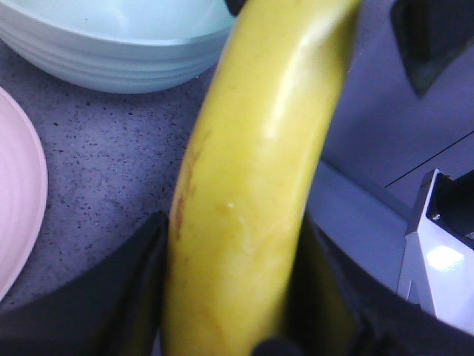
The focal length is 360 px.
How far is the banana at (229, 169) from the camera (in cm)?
10.4
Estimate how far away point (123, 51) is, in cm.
18.6
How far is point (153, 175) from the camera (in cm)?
25.3
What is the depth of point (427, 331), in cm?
6.5
